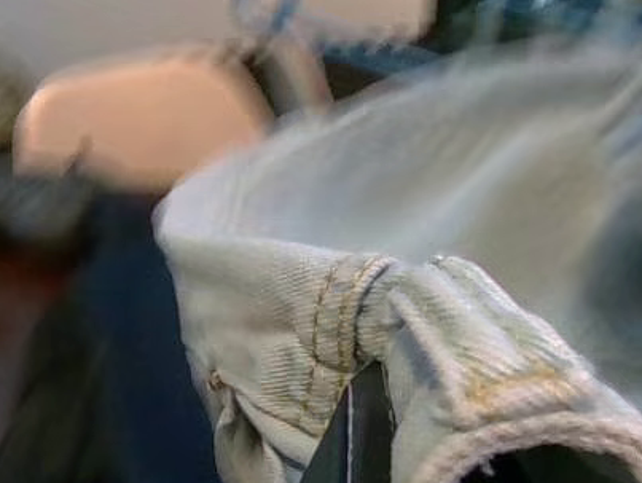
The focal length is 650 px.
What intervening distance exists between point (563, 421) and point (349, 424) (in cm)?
2.6

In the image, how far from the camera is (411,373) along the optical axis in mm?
74

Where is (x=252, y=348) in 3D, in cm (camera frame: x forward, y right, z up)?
(12.2, -1.3, -2.0)

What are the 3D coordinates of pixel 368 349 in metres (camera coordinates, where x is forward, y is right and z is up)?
(0.096, 0.007, -0.016)

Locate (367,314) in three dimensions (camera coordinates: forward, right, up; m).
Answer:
(0.097, 0.007, -0.011)

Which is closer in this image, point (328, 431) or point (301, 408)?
point (328, 431)

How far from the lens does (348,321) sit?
0.329ft

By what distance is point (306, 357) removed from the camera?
0.108 meters

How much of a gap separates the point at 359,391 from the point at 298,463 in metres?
0.035

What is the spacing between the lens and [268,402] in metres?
0.115

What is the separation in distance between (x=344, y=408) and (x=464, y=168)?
0.299ft

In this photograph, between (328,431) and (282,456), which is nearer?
(328,431)

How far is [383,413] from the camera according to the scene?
7.6 cm

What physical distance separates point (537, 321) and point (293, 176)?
0.107m

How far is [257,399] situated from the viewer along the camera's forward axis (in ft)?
0.385

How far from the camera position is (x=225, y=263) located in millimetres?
134

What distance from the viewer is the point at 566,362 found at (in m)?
0.064

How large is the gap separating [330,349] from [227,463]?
0.044m

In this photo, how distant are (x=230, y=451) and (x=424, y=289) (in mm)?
66

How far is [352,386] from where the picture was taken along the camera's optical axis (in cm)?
8.3
